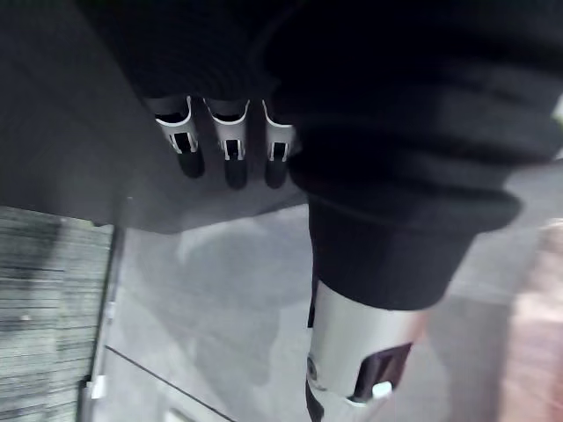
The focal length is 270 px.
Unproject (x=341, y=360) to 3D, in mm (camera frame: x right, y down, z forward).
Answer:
(18, 46, 87)

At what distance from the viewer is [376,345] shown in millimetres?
77

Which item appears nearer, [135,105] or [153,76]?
[153,76]

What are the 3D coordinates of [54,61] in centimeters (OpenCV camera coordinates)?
(-9.2, -6.2, 10.3)

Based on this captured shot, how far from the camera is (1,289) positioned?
482 millimetres

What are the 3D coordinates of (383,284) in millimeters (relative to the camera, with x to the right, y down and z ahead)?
(23, 15, 63)

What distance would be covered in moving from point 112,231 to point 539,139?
2.502ft

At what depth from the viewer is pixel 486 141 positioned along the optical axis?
0.045 meters

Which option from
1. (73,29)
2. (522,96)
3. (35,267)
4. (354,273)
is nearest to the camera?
(522,96)

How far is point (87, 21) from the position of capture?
86mm

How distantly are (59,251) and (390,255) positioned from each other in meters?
0.709

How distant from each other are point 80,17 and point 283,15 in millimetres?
84

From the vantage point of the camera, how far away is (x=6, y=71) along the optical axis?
11.6cm

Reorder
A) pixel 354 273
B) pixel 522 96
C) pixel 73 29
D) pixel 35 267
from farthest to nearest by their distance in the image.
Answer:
pixel 35 267 → pixel 73 29 → pixel 354 273 → pixel 522 96

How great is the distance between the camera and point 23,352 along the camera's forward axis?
1.624ft

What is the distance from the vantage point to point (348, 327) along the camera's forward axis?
7.6 cm

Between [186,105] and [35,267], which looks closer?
[186,105]

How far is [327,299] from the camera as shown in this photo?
75 millimetres

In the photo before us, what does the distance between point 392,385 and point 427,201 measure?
0.278ft

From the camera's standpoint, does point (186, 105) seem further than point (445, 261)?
Yes

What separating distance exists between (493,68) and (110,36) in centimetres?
8.1

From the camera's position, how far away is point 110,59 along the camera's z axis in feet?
0.336

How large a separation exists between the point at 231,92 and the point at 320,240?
43mm
